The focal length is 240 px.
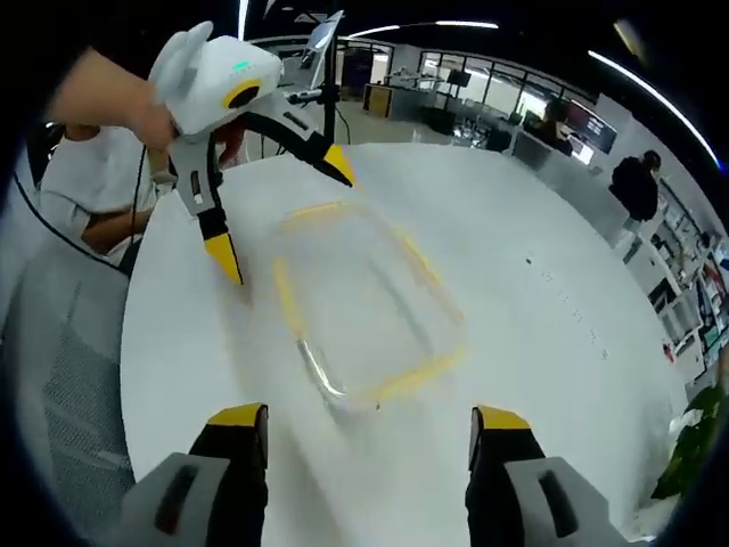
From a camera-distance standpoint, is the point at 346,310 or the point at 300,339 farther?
the point at 346,310

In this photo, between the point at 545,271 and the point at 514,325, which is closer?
the point at 514,325

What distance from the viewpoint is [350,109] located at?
398.4 cm

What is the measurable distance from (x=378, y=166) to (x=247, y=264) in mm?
353

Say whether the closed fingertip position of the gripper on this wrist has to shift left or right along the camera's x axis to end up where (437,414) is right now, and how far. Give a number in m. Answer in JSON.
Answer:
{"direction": "right", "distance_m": 0.052}

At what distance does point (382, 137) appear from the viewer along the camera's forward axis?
279.4cm

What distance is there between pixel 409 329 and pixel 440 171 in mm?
435

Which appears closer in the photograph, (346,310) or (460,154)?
(346,310)

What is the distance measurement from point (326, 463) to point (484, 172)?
0.72 m

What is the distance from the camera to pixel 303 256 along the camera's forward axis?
0.28 metres

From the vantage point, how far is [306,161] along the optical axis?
0.655 ft

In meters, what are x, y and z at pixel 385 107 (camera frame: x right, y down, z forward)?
(0.372, -3.444, 3.456)

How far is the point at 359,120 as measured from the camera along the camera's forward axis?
11.177 feet

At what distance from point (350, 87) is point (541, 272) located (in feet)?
18.96

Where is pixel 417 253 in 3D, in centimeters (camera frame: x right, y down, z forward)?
(6.7, -5.2, 30.2)

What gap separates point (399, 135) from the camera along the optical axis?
2.99 metres

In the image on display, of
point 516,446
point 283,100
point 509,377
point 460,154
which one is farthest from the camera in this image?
point 460,154

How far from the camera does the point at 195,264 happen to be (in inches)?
10.09

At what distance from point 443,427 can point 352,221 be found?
279mm

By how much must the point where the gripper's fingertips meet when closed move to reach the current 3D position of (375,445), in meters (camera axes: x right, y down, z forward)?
(-0.003, 0.065, 0.037)

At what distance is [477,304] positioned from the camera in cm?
26.1

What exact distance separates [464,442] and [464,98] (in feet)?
17.27

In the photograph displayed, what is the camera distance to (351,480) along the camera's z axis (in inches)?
5.69

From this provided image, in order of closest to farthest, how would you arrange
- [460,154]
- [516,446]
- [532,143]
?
[516,446]
[460,154]
[532,143]

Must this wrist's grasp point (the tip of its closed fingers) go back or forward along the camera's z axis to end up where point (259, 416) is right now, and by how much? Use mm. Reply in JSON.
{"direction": "back", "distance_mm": 40}

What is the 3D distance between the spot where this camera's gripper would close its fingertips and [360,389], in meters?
0.07

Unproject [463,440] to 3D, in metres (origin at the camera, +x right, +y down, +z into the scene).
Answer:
(0.085, 0.128, 0.168)
